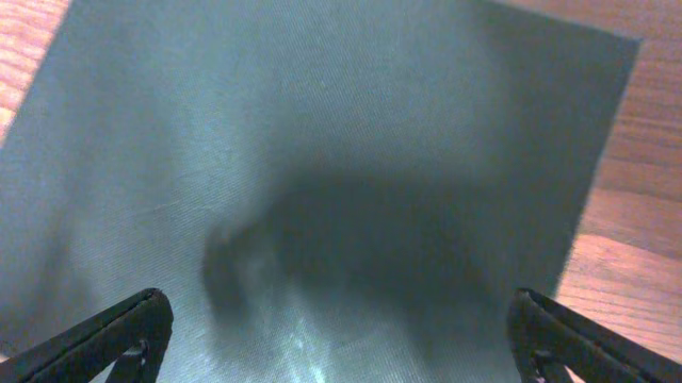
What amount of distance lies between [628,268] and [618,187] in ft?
0.139

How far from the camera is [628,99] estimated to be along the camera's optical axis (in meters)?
0.182

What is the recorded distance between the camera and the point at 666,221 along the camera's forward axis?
6.96 inches

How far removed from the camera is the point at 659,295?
17.6cm

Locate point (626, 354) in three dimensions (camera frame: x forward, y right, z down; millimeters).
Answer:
(60, 50, 29)

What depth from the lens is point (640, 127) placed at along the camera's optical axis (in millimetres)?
181

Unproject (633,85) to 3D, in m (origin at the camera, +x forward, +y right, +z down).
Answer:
(0.182, 0.157, -0.056)

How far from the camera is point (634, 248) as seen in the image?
0.178m

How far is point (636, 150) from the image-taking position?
180 mm

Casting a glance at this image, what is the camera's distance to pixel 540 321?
8.1 centimetres

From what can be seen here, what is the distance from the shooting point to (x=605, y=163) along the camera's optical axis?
0.182 m

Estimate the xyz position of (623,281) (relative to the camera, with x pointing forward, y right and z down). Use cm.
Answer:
(17.8, 14.9, 4.8)

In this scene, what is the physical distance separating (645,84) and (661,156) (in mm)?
39

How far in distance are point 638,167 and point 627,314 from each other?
77 millimetres

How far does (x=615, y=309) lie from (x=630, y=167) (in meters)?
0.075

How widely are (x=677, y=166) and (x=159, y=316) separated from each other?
24.3cm

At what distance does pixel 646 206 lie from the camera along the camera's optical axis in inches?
7.03
